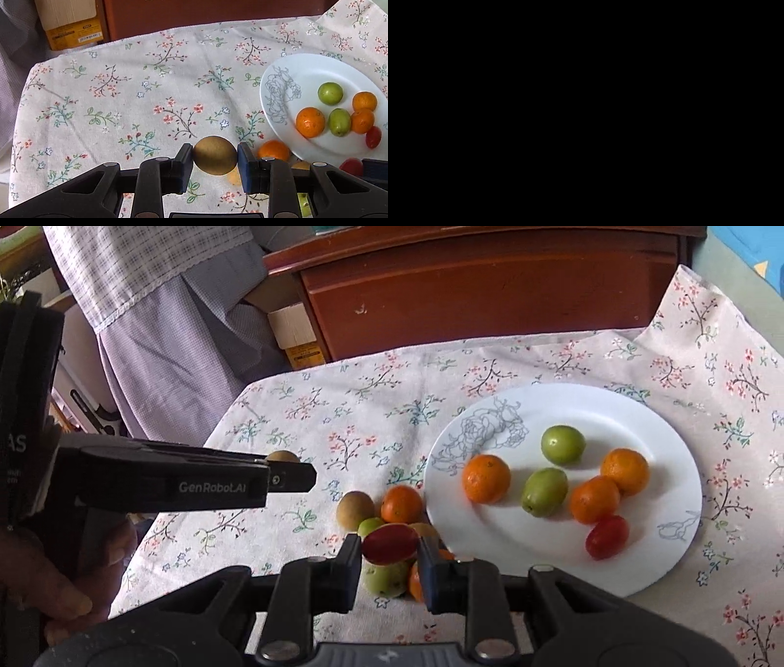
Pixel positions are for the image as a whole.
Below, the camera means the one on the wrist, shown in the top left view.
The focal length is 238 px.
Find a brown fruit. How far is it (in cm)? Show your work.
Position in the image: (214, 154)
Endpoints: (213, 135), (216, 175)
Size in the image = √((216 - 213)² + (175 - 135)²) = 40 px
True size ≈ 2.6 cm
Depth = focal length × true size / size in the image = 238 × 2.6 / 40 = 15.5 cm
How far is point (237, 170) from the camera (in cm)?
20.3
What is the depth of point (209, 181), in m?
0.211
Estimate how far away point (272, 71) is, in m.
0.307
